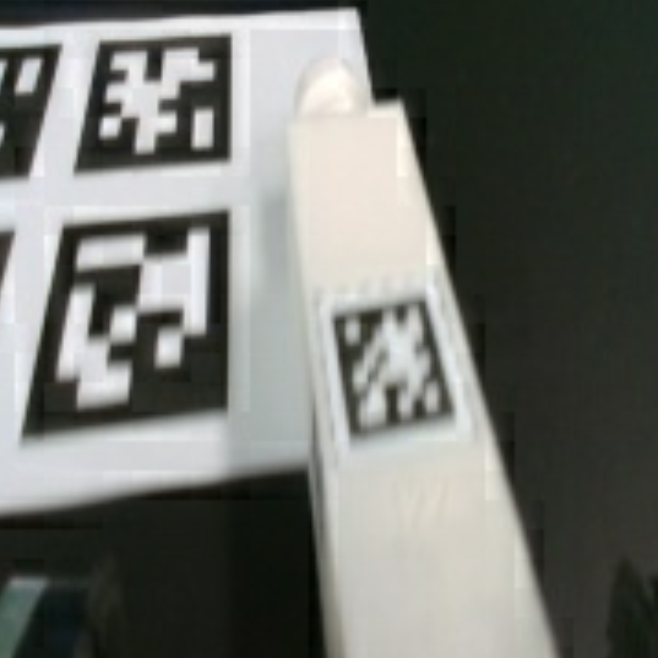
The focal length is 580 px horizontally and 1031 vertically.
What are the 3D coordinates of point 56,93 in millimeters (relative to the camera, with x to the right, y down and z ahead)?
(-94, -46, 203)

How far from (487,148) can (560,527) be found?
0.085 meters

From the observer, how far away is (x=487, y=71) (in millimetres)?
212

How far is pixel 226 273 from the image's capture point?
0.164m

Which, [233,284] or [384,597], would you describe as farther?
[233,284]

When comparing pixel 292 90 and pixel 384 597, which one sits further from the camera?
pixel 292 90

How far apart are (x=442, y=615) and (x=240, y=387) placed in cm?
7.3

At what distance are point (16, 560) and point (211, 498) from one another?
0.041m

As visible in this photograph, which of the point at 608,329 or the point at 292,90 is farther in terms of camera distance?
the point at 292,90

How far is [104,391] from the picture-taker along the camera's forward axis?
5.72 inches

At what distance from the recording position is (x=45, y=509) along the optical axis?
0.430 ft

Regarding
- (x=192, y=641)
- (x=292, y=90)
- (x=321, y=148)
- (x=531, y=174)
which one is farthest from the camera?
(x=292, y=90)

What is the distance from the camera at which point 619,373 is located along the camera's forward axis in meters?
0.149

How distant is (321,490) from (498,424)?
0.186 ft

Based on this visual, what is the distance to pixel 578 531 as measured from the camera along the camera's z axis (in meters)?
0.129

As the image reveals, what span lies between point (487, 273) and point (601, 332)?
3.1 centimetres

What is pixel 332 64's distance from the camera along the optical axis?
16.2 cm

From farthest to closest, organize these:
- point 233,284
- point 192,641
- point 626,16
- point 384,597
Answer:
1. point 626,16
2. point 233,284
3. point 192,641
4. point 384,597

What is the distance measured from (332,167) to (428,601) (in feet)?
0.218

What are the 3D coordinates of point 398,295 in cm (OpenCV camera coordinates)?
(1.4, -0.4, 11.7)

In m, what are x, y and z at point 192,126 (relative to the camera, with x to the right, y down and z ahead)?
(-0.045, -0.038, 0.195)

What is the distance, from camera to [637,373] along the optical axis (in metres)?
0.149

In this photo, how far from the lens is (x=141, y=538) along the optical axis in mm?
128
